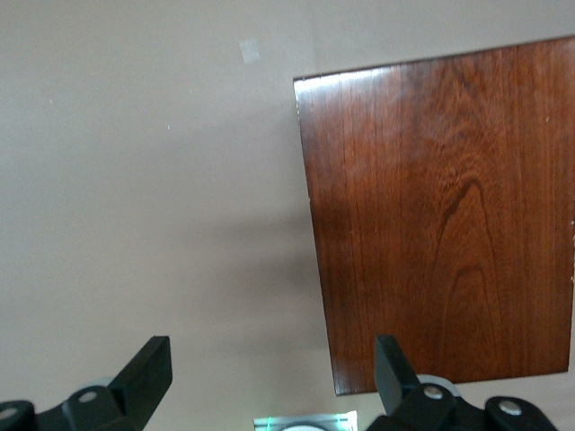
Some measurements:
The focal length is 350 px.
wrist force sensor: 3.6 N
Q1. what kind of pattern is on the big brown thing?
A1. wood grain

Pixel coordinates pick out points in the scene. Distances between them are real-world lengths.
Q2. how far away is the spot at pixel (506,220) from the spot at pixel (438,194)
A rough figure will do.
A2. approx 0.07 m

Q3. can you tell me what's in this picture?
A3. a glossy reddish-brown wooden panel or box sits on a plain pale surface, with two black gripper fingers and part of a shiny, clear-looking item at the bottom edge.

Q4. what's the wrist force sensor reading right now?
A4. 3.6 N

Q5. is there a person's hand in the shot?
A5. no, there's no hand in view.

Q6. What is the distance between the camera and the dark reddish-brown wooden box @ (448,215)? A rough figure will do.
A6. The camera is 0.34 m from the dark reddish-brown wooden box @ (448,215).

